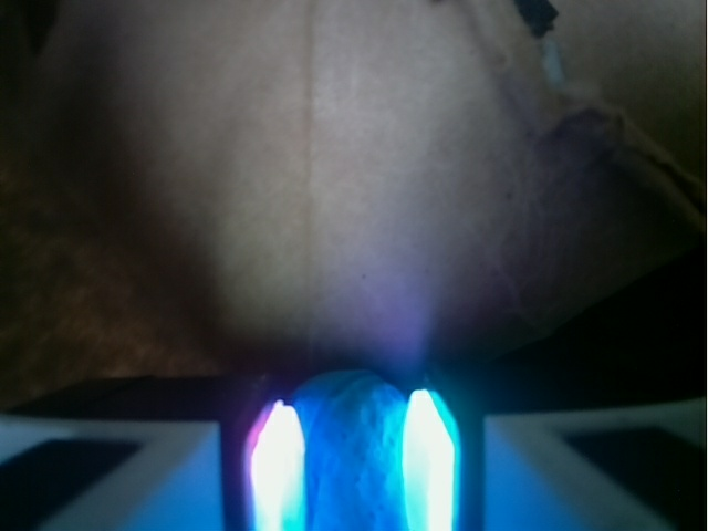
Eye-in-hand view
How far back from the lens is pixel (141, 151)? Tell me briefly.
About 2.5 inches.
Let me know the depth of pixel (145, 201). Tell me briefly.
It's about 2.6 inches away.
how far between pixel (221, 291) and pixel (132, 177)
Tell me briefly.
About 1.0 inches apart.
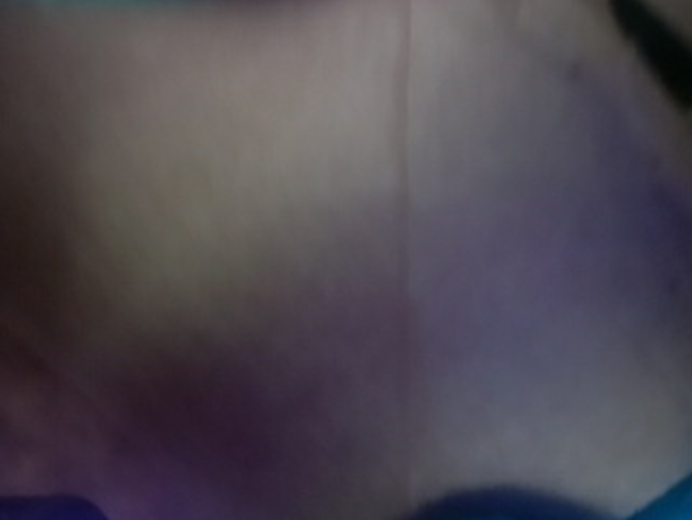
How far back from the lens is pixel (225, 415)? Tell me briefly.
About 4.0 inches.
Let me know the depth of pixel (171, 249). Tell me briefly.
It's about 3.7 inches away.
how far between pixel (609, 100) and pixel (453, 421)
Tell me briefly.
About 1.8 inches apart.
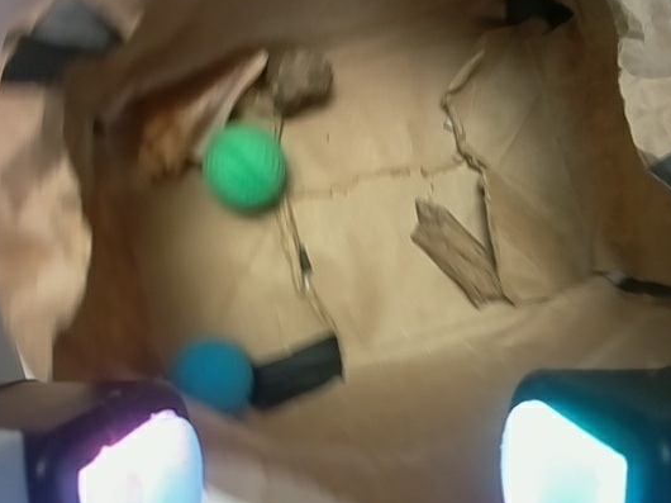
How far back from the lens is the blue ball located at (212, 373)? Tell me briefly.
About 7.4 inches.
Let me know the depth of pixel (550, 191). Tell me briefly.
It's about 8.8 inches away.
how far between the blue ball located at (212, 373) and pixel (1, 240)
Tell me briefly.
About 3.9 inches apart.
